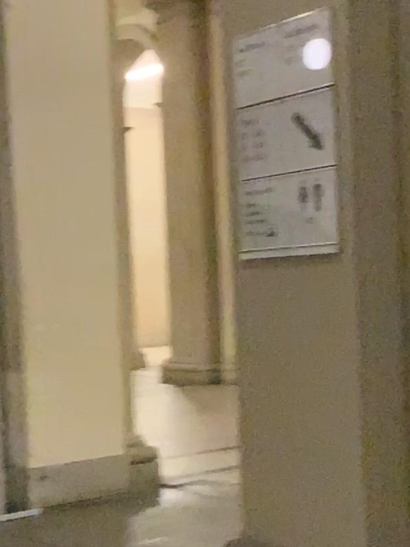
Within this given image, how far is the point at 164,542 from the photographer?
14.6ft

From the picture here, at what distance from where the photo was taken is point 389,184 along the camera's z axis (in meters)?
2.99

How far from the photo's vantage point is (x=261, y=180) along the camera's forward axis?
3.14 metres

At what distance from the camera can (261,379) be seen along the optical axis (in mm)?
3167

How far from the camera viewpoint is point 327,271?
3.15 m

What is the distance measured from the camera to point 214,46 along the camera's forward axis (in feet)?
10.9

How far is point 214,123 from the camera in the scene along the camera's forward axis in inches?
139

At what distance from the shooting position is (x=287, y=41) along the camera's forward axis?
10.2 feet
